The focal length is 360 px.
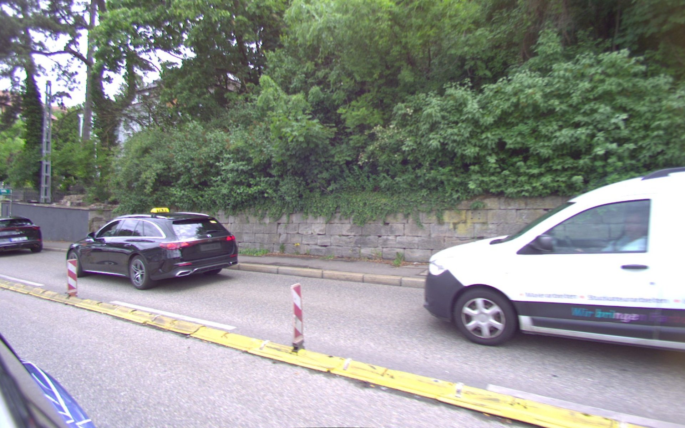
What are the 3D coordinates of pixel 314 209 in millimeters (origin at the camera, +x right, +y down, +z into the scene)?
(-638, -80, 9883)

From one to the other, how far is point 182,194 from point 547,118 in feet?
35.4

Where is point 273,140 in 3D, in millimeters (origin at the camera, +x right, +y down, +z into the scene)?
(-1936, -2130, 10816)

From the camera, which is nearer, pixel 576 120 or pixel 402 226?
pixel 576 120

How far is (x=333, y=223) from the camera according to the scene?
31.4 feet

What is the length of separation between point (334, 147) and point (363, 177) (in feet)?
3.61

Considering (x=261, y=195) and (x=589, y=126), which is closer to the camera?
(x=589, y=126)

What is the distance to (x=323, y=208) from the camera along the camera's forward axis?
9.71m

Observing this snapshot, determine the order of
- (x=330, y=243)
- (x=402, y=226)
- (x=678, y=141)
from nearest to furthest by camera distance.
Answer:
(x=678, y=141)
(x=402, y=226)
(x=330, y=243)

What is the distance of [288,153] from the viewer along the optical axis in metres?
9.32

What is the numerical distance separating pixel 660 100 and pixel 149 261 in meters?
9.42

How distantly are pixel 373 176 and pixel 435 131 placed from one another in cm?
239

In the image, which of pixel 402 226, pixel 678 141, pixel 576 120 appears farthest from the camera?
pixel 402 226

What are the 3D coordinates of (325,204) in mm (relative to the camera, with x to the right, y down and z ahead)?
(-327, -219, 9682)

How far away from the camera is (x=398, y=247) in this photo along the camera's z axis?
8.52m

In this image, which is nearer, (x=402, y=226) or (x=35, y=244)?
(x=402, y=226)

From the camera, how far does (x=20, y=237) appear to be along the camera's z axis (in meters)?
13.2

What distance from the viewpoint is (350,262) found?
342 inches

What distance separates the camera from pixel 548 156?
6.92 m

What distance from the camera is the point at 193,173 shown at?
1189cm

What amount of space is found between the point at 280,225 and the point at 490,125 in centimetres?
617

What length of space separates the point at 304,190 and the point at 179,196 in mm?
5202

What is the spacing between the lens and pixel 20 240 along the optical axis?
13272 millimetres
